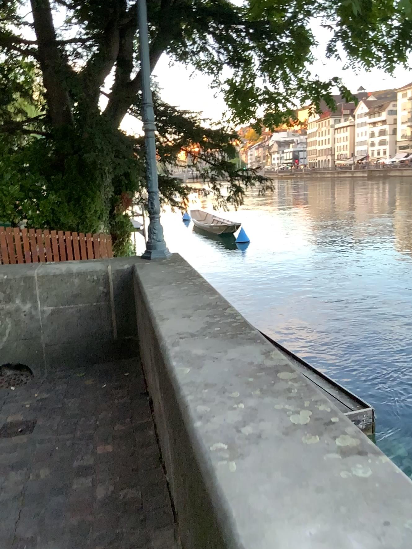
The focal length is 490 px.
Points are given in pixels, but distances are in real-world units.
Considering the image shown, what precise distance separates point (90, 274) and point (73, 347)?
0.59m

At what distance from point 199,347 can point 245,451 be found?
2.60 feet

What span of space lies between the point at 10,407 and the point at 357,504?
2.82 metres

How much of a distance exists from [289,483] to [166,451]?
790 mm

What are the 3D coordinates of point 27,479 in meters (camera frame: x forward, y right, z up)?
(2.42, -0.87, -0.99)

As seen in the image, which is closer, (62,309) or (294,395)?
(294,395)

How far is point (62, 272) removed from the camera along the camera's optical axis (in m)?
3.84

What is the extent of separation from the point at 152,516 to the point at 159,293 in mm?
1204

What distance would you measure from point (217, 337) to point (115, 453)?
100cm

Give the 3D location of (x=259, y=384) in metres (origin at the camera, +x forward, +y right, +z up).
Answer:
(1.61, 0.17, -0.36)

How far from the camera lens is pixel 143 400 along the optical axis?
10.5ft

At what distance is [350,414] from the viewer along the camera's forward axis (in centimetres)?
138

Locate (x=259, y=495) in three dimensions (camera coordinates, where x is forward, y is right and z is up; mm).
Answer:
(1060, 114, -470)

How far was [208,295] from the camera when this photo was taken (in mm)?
2814

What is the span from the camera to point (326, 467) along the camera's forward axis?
45.0 inches

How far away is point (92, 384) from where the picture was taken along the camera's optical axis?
3.60 m

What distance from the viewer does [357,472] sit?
1115 millimetres

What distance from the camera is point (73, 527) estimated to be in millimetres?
2063

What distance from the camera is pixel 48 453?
8.72ft
